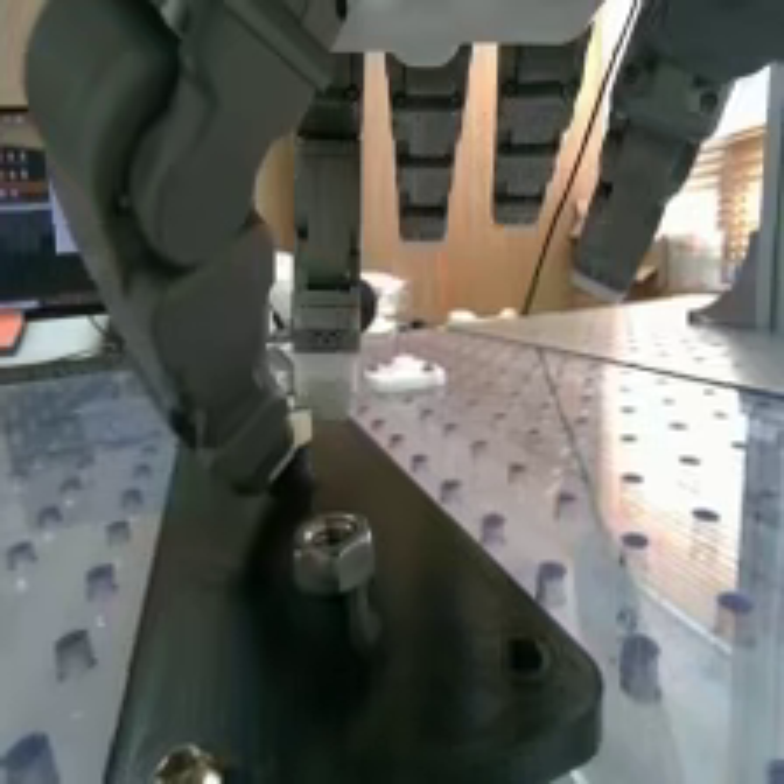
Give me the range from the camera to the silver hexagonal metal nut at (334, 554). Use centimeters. About 7.5 centimeters from the camera.
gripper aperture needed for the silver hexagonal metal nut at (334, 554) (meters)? 0.012 meters, roughly.
